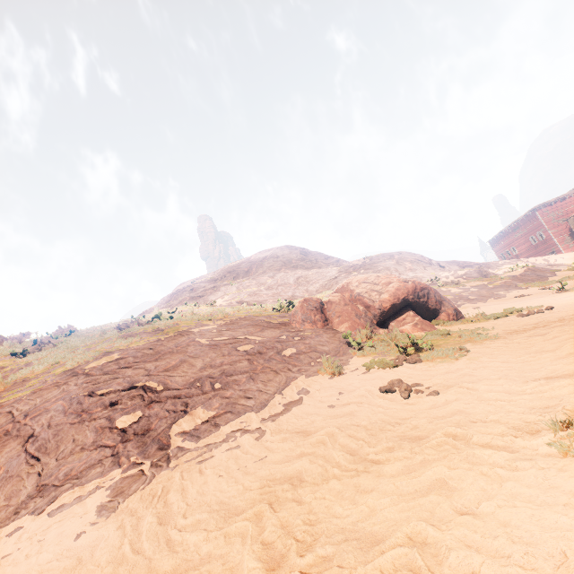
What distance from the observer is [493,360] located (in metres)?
4.77

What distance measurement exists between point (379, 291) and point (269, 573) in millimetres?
8452

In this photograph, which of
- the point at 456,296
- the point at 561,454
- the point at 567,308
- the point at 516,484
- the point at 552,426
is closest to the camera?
the point at 516,484

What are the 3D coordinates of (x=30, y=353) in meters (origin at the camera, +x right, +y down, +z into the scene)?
(-8.55, 2.22, 9.55)

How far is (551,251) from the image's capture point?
5041 centimetres

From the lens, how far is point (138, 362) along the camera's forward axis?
6.61 m

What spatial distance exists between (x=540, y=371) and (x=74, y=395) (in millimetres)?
7553

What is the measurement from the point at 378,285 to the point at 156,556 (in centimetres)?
893

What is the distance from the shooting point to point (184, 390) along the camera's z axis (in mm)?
5492

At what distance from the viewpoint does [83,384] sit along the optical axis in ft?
19.1

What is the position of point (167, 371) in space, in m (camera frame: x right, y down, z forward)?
(-2.57, 1.82, 6.15)

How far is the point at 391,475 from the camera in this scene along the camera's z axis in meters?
2.53

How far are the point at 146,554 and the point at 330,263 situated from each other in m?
44.0

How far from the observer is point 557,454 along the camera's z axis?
6.68 feet

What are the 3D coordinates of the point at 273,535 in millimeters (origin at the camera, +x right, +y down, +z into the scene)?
(-101, 1927, 2223)

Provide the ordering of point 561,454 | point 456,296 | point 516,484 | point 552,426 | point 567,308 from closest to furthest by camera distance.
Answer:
1. point 516,484
2. point 561,454
3. point 552,426
4. point 567,308
5. point 456,296

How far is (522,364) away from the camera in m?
4.21

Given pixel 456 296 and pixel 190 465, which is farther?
pixel 456 296

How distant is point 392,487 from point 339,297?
7691 millimetres

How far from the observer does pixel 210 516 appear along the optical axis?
2.72m

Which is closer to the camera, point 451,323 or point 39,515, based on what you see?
point 39,515

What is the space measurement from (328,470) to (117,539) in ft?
6.83

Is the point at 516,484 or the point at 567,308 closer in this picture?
the point at 516,484
